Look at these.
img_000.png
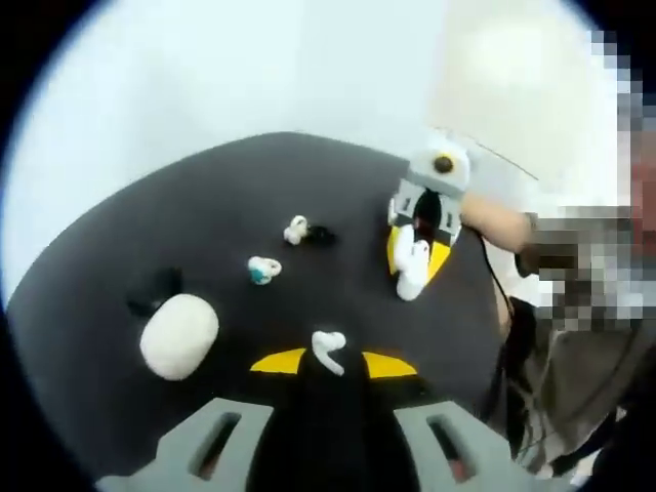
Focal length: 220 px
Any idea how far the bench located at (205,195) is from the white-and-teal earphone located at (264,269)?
Somewhere around 20.4 cm.

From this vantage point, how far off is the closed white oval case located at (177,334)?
It's about 9.9 cm away.

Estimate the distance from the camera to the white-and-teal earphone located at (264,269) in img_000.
The depth is 17.0 cm.

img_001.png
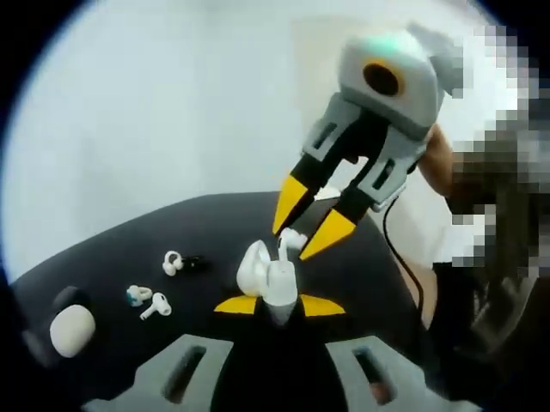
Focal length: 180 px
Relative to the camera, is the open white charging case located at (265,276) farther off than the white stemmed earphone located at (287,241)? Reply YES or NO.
NO

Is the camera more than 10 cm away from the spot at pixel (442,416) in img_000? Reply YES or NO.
NO

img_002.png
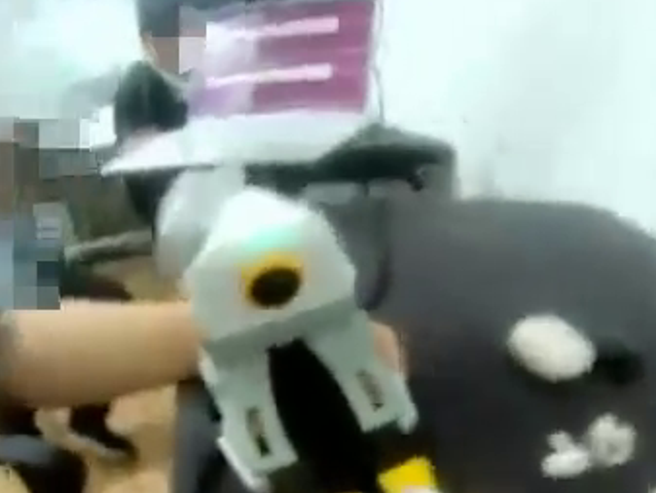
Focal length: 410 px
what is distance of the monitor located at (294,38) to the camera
Maybe 66.1 cm.

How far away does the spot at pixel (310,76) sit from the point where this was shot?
The spot at pixel (310,76) sits about 66.6 cm away.

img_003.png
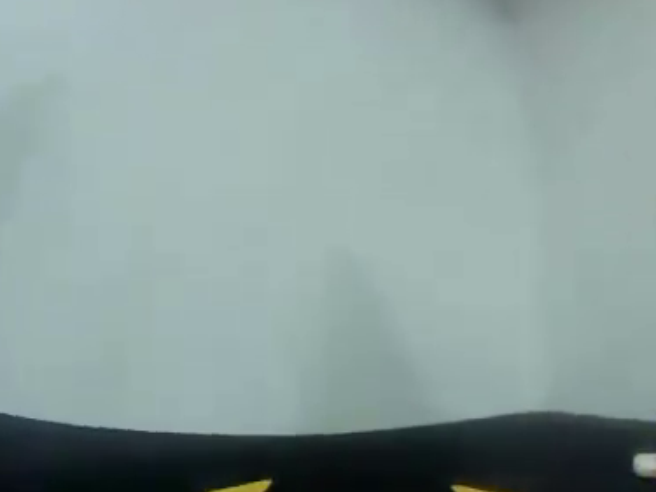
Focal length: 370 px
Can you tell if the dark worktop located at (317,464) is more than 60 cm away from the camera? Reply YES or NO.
NO

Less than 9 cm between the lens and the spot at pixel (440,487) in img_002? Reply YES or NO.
NO

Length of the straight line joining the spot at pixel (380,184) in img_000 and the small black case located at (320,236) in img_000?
It comes to 23.8 cm.

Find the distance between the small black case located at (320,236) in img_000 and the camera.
Looks like 22.7 cm.

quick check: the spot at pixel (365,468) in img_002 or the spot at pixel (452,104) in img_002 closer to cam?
The closer one is the spot at pixel (365,468) in img_002.

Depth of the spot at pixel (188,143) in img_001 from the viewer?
The depth is 71.1 cm.

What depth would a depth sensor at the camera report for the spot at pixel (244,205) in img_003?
Somewhere near 58.3 cm.

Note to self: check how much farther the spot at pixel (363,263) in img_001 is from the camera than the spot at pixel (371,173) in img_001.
by 5.8 cm

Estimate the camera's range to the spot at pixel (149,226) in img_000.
Roughly 20.5 cm from the viewpoint.

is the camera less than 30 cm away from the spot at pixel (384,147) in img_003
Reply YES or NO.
NO

